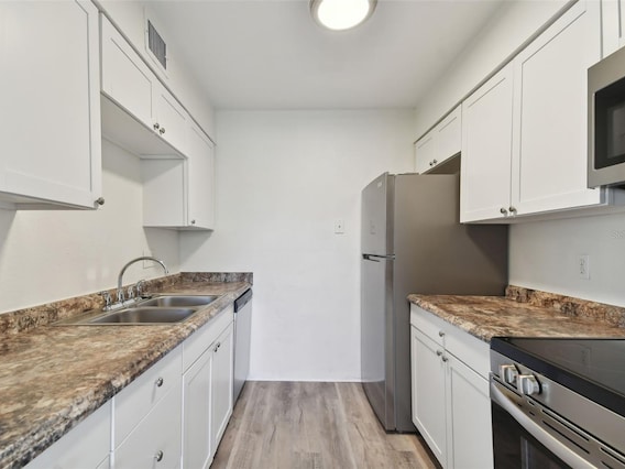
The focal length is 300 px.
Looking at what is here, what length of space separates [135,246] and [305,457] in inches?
66.1

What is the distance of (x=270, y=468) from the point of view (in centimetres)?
162

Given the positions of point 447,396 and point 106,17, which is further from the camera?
point 447,396

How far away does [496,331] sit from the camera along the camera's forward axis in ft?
3.84

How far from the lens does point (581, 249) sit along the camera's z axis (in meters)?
1.46

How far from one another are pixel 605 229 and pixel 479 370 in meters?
0.84

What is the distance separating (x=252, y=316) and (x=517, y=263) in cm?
204

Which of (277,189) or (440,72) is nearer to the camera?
(440,72)

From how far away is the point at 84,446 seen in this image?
0.64 m

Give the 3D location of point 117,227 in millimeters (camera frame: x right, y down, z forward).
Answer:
(-1177, -43, 1727)

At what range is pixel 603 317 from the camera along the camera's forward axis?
4.40 ft

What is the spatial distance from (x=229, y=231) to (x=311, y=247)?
0.77 metres

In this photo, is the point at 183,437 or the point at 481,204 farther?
the point at 481,204

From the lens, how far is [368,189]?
2.36 m

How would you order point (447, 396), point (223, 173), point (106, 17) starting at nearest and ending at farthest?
point (106, 17) → point (447, 396) → point (223, 173)

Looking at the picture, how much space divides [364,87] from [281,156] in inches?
35.6

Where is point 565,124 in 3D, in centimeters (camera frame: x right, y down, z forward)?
(97, -42, 120)

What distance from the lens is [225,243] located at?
2681 millimetres

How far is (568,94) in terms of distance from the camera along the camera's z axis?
1191mm

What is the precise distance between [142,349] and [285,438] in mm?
1391

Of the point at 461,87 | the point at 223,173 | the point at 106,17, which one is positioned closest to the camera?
the point at 106,17

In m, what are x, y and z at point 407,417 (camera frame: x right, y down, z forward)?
(0.60, 1.17, 1.93)

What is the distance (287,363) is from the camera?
2673 millimetres
